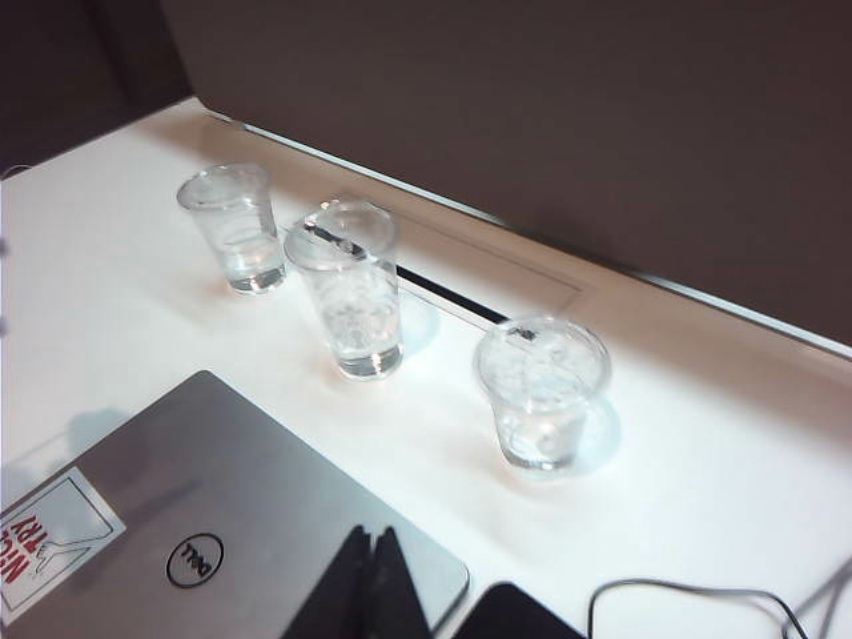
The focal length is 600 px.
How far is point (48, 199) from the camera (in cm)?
91.7
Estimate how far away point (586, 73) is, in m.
0.53
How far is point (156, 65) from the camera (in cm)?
312.5
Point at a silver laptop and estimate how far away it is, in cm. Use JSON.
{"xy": [220, 522], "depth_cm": 45.3}
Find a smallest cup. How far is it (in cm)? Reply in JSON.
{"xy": [542, 366], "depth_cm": 42.3}
